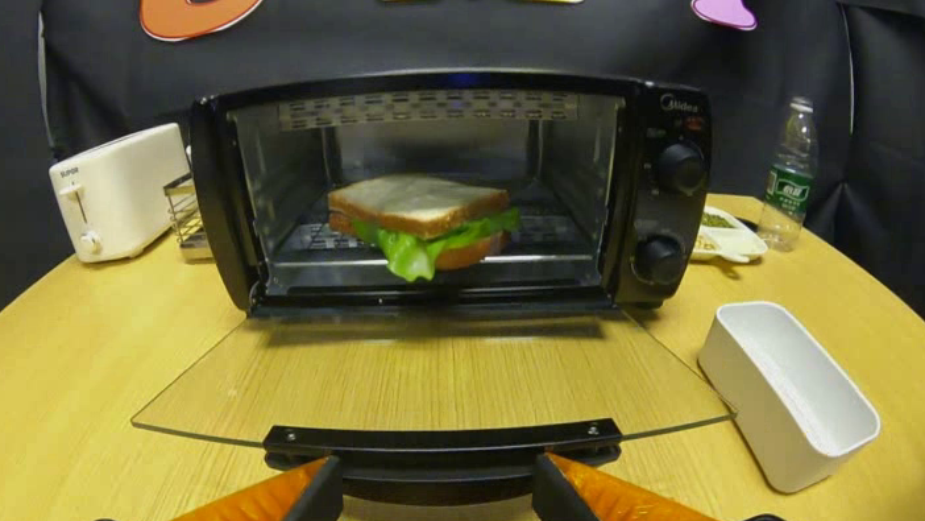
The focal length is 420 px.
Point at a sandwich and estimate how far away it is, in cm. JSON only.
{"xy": [439, 223], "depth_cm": 25.0}
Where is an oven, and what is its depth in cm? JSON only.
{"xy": [602, 140], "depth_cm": 24.0}
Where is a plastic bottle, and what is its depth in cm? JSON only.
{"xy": [772, 219], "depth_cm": 37.2}
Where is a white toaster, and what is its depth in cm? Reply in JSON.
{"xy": [111, 180], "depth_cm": 35.0}
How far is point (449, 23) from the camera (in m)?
0.50
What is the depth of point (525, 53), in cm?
52.4
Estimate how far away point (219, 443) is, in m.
0.20
